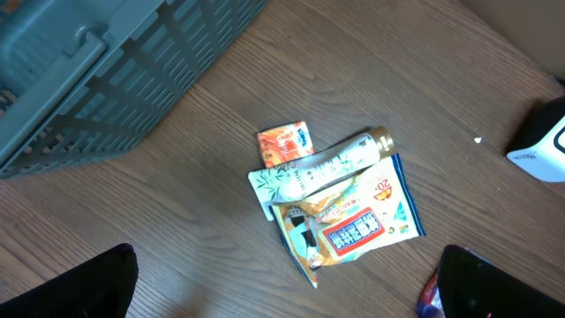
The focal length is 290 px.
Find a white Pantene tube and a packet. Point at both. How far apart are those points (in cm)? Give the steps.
White Pantene tube: at (289, 181), depth ≈ 41.0 cm
Packet: at (357, 216), depth ≈ 41.7 cm
Gap across the image ≈ 11.3 cm
Depth gap = 41.7 − 41.0 = 0.7 cm
Straight-line distance = √(gap across the image² + depth gap²) = √(11.3² + 0.7²) = 11.3 cm
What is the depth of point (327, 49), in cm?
45.5
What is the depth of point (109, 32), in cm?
19.1
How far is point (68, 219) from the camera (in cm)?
41.4
